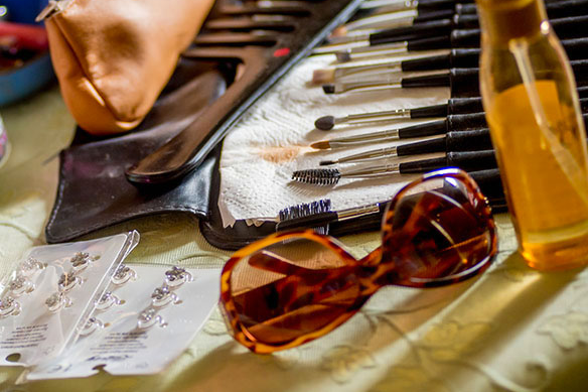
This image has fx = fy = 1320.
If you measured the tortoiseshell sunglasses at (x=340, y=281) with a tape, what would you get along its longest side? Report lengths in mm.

close to 126 mm

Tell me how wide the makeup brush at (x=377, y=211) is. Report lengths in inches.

roughly 0.5 in

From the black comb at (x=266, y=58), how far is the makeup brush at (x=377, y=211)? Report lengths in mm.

Best guess: 156 mm.

